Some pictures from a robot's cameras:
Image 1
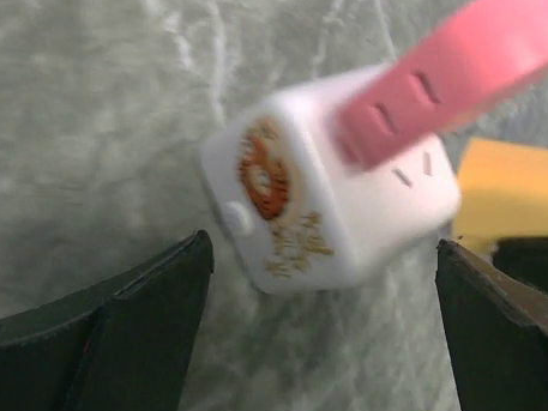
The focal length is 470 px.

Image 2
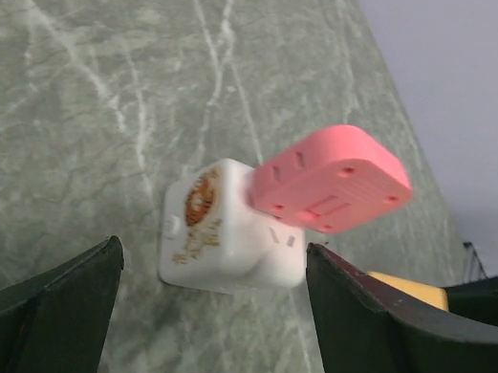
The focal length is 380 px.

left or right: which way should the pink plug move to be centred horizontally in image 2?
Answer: left
